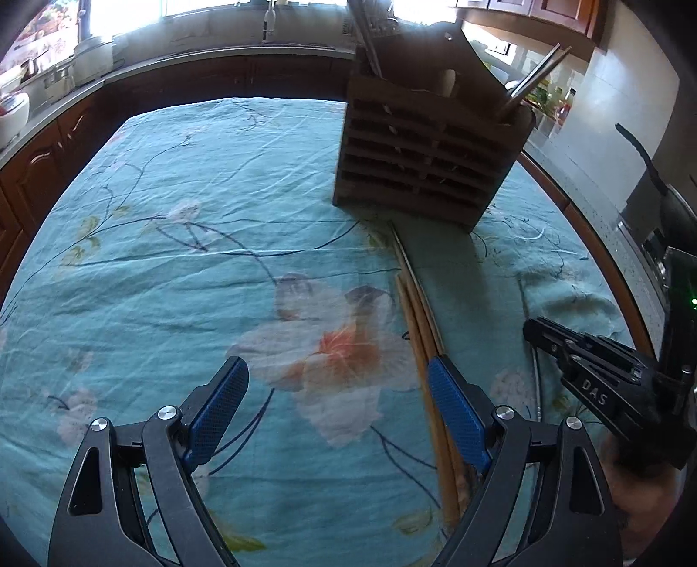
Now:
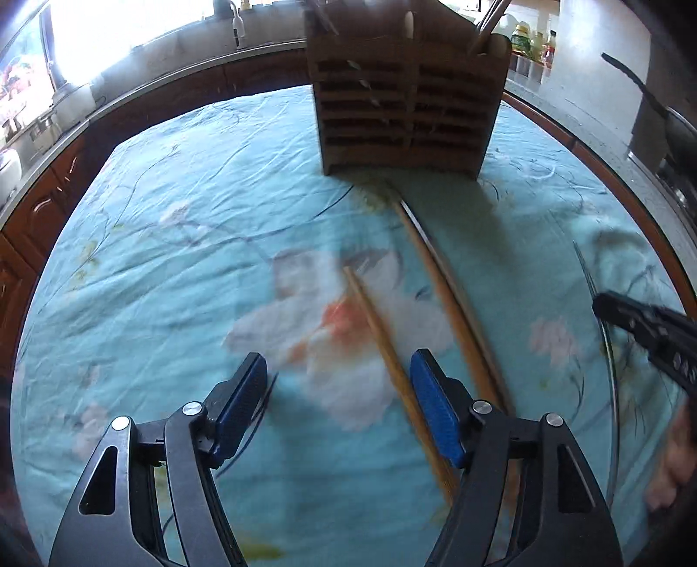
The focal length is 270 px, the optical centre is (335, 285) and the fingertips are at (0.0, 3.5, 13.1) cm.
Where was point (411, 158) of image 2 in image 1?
[415, 205]
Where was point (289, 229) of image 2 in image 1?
[296, 253]
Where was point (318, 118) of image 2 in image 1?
[341, 150]
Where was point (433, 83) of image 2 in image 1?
[454, 142]
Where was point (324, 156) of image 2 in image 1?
[337, 188]
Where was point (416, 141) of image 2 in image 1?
[424, 190]
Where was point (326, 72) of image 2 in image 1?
[360, 111]
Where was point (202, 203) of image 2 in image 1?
[213, 206]
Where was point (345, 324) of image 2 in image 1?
[338, 352]
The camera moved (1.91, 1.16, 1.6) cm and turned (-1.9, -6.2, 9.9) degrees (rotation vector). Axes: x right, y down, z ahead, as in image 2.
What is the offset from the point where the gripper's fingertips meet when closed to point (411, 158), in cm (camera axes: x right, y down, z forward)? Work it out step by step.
Match in image 1: (415, 205)
Lens distortion: too large to triangulate
Depth by eye ≈ 19.6 cm
Right of the camera ≈ 6.2 cm
Down from the camera ≈ -10.3 cm
From the fingertips = (right, down, depth) - fingertips = (6.2, -10.3, 19.6) - (0.0, 3.5, 13.1) = (6.2, -13.8, 6.5) cm
Between the fingers? no
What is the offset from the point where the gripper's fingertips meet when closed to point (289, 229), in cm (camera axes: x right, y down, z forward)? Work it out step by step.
Match in image 1: (296, 253)
Lens distortion: small
Without the rotation = (296, 253) rotated by (1.9, 6.2, -9.9) degrees = (320, 249)
Shift in x = 320 - 289 = 31 px
Pixels from centre = 320 - 335 = -15 px
Depth = (focal length × move right - pixels from centre × move ahead) / shift = (270 × 1.91 - (-15) × 1.6) / 31 = (515.7 - (-24)) / 31 = 539.7 / 31 = 17.4 cm
Right of the camera = (x - centre x) × depth / focal length = (289 - 335) × 17.4 / 270 = -3.0 cm
Down from the camera = (y - centre y) × depth / focal length = (229 - 285) × 17.4 / 270 = -3.6 cm
From the fingertips = (right, down, depth) - fingertips = (-3.0, -3.6, 17.4) - (0.0, 3.5, 13.1) = (-3.0, -7.1, 4.3) cm
Between the fingers? no
